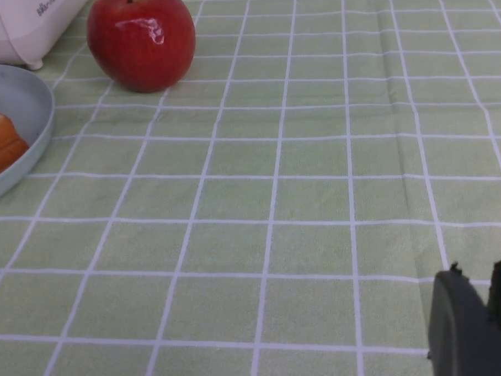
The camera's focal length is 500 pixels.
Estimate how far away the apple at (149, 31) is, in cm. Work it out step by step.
Real span: about 7.9 cm
Edges: (95, 60), (189, 11)
Span in the image = sqrt((189 - 95)^2 + (60 - 11)^2) = 106 px
Depth = focal length * real span / span in the image = 500 * 7.9 / 106 = 37.3 cm
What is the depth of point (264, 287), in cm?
26.3
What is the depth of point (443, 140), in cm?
34.2
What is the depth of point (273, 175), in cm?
32.6
